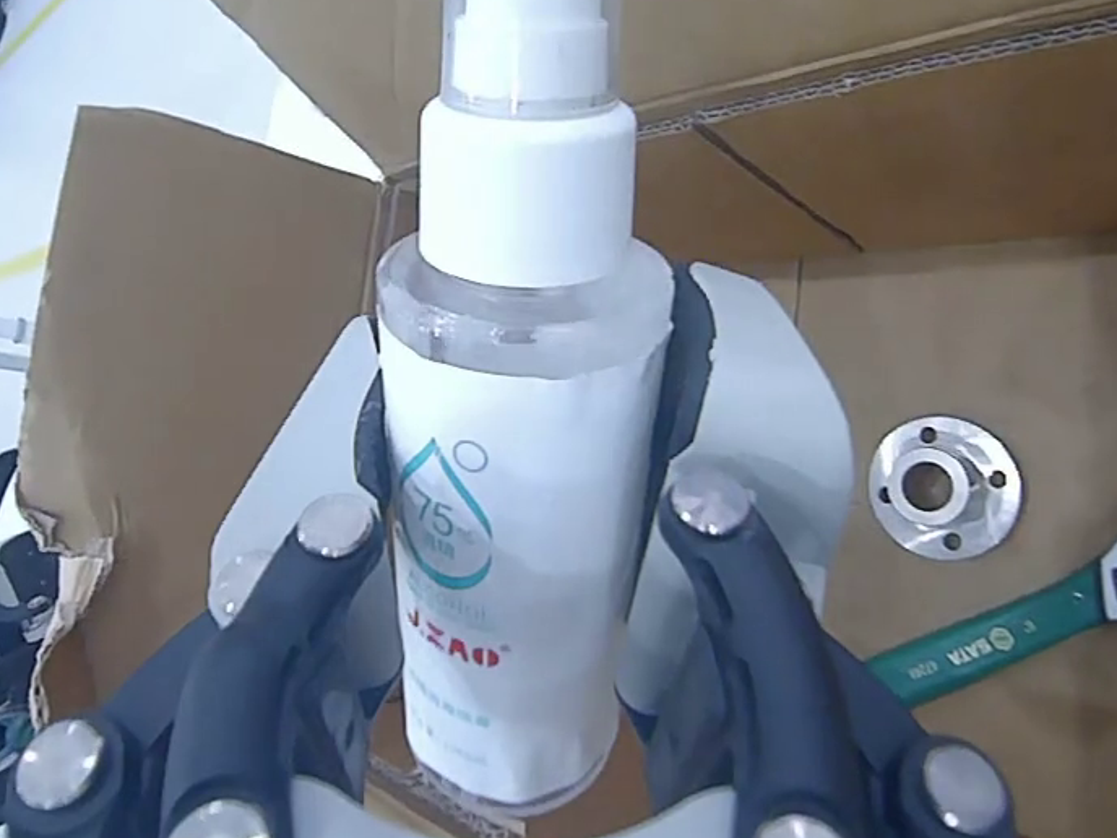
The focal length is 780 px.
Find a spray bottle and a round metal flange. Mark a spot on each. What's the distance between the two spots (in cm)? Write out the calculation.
Spray bottle: at (513, 484), depth ≈ 10.1 cm
Round metal flange: at (948, 488), depth ≈ 31.1 cm
Difference in the image plane ≈ 17.8 cm
Depth difference = 31.1 - 10.1 = 21.0 cm
Total distance = sqrt(difference in the image plane^2 + depth difference^2) = sqrt(17.8^2 + 21.0^2) = 27.5 cm
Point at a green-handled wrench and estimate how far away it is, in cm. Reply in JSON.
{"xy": [1046, 617], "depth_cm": 27.2}
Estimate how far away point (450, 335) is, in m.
0.095
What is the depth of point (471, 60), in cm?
8.9
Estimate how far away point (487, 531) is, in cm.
10.5
